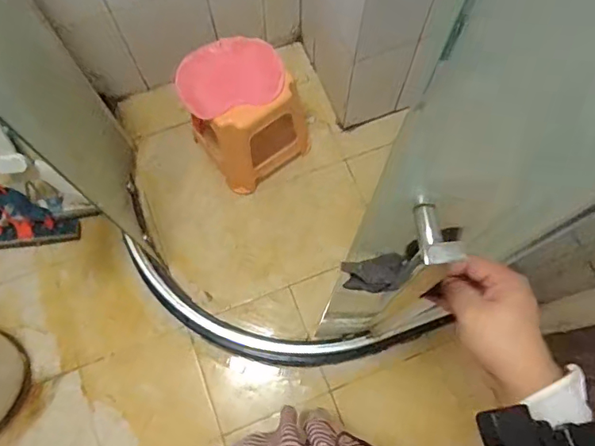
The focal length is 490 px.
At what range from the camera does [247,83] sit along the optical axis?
4.267 ft

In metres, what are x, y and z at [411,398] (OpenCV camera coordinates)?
(0.272, 0.421, 1.176)

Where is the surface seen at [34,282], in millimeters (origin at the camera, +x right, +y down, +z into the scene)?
(-754, 169, 1407)

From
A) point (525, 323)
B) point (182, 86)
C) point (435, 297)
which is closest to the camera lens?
point (525, 323)

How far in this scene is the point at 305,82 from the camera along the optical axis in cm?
162.9

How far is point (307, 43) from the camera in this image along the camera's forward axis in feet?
5.105

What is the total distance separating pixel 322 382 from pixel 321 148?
66.2cm

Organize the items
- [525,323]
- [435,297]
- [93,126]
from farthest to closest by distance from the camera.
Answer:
[93,126] → [435,297] → [525,323]

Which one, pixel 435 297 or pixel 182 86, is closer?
pixel 435 297

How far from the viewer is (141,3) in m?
1.294

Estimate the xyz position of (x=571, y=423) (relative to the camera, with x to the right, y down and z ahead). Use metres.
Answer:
(0.195, 0.142, 0.349)

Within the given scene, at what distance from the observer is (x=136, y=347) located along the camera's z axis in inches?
52.71

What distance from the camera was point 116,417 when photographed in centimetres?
130.7

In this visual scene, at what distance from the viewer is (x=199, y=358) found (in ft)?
4.343

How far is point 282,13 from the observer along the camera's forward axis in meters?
1.482

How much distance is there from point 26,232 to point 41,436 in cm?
55.1

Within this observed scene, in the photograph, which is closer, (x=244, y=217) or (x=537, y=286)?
(x=537, y=286)

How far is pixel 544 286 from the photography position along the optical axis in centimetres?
115.7

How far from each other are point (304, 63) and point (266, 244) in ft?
1.989

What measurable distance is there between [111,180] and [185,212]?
0.859 feet

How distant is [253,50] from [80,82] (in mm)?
439

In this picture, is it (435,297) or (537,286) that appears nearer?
(435,297)

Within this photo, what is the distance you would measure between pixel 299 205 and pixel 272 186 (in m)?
0.098
